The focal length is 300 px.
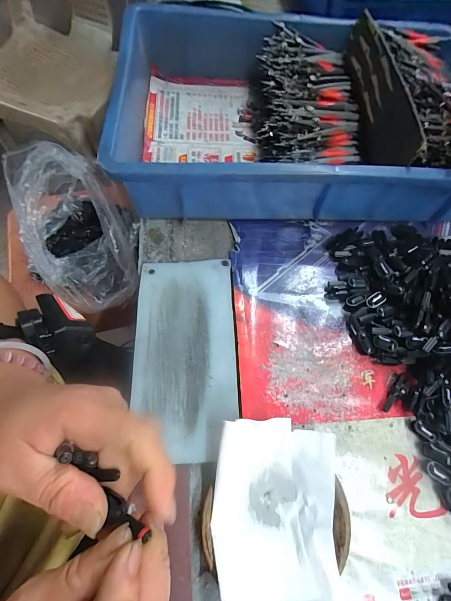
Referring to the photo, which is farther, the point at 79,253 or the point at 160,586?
the point at 79,253

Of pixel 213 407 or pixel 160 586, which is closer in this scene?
pixel 160 586

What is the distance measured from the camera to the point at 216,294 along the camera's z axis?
1.037ft

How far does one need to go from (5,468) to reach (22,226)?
386mm

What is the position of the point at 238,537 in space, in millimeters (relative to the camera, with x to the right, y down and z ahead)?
(10, 177, 207)

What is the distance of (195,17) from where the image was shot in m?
0.454

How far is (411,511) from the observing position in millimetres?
226

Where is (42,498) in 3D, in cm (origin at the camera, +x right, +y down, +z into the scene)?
(-8.9, 9.8, 14.5)

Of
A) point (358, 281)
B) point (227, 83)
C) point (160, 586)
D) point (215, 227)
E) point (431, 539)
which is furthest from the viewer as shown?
point (227, 83)

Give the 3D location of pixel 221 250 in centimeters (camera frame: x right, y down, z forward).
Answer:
(-0.3, -5.2, 35.0)

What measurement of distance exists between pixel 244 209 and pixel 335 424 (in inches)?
9.52

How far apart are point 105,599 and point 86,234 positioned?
1.687ft

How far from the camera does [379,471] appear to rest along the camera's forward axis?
0.790 ft

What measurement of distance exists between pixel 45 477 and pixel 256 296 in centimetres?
23.2

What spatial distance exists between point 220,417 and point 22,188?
426 mm

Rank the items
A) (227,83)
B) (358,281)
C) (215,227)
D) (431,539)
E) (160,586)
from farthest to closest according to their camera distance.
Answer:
1. (227,83)
2. (215,227)
3. (358,281)
4. (431,539)
5. (160,586)

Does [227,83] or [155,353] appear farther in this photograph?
[227,83]

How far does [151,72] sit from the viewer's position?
482 mm

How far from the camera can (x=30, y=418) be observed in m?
0.155

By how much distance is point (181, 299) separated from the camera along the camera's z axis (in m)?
0.311

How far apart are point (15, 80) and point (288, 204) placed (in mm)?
1025

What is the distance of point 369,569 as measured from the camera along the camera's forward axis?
207 mm

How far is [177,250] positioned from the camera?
0.350 meters
